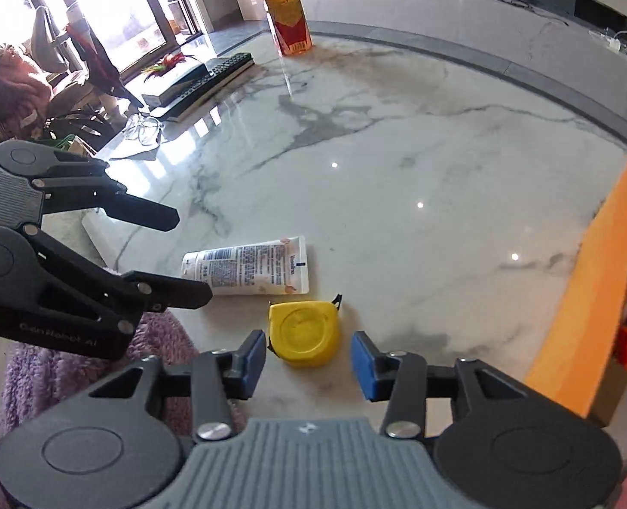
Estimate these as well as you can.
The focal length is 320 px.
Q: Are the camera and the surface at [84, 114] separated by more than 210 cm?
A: no
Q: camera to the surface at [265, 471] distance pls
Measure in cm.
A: About 4.4 cm from the camera.
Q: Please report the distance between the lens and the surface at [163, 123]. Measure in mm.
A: That's 496 mm.
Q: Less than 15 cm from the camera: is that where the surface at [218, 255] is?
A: no
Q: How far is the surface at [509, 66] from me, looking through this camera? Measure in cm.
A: 113.5 cm.
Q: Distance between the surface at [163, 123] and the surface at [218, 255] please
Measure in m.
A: 0.358 m or so.
